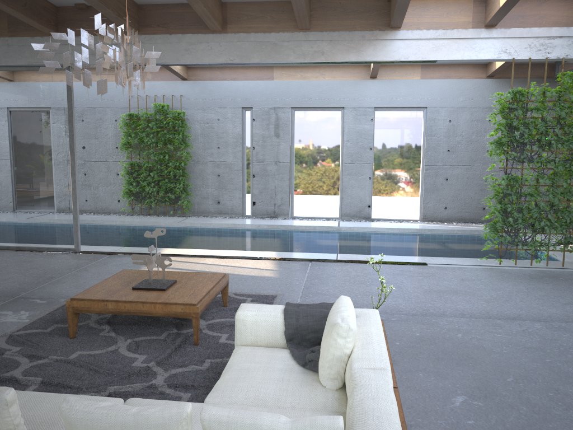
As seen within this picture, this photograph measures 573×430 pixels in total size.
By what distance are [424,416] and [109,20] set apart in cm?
638

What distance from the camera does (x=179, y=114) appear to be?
1109cm

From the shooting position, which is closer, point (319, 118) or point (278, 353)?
point (278, 353)

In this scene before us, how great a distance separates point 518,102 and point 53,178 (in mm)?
6602

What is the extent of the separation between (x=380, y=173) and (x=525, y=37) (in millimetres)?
4980

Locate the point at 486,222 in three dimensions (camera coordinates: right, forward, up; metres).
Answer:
(4.34, 10.77, -0.16)

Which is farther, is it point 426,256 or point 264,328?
point 426,256

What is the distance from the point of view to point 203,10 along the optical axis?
232 inches

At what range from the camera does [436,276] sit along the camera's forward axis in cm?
626

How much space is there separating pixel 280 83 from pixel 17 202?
19.2 ft

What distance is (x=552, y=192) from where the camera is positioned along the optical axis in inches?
251

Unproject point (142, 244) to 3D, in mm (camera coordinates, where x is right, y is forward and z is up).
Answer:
(-2449, 8434, -509)

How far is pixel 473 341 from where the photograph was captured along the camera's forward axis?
4.13 meters

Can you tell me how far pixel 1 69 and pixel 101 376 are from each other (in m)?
5.81

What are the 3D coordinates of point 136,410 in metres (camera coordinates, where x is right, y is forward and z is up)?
(-0.53, 1.77, -0.70)

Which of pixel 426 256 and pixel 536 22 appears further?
pixel 426 256

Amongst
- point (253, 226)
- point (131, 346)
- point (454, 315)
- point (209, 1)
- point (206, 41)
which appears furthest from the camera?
point (253, 226)

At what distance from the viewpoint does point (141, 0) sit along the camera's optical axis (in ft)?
21.8

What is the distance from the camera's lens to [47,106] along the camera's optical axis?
287 inches

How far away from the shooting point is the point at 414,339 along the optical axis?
4.16m

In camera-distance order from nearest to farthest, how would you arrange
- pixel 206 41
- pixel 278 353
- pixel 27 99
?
1. pixel 278 353
2. pixel 206 41
3. pixel 27 99

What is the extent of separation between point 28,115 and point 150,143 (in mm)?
4149

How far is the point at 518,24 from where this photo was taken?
6242 millimetres
